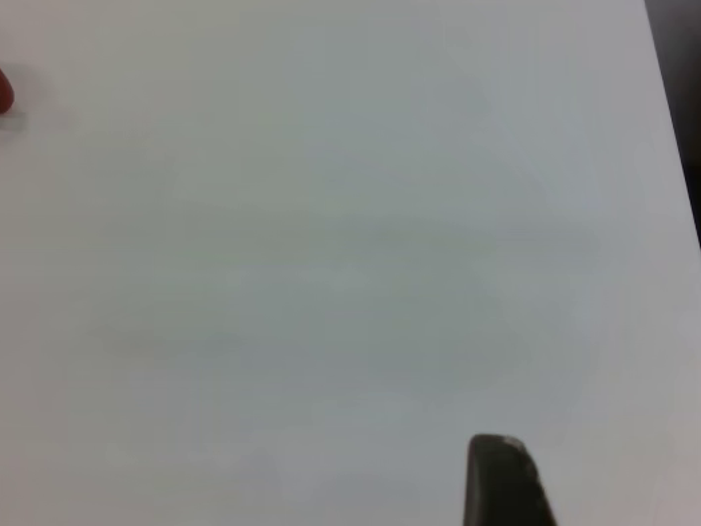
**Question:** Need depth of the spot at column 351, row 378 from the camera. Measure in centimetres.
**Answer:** 50.6 cm.

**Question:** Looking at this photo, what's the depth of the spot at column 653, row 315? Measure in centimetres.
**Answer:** 53.3 cm.

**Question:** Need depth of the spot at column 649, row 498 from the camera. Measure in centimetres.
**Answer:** 47.5 cm.

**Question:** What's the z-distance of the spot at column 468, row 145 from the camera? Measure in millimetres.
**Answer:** 597 mm.

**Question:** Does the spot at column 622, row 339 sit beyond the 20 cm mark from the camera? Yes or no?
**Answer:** Yes.

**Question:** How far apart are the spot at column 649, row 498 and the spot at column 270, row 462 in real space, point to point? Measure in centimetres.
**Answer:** 21.8 cm.

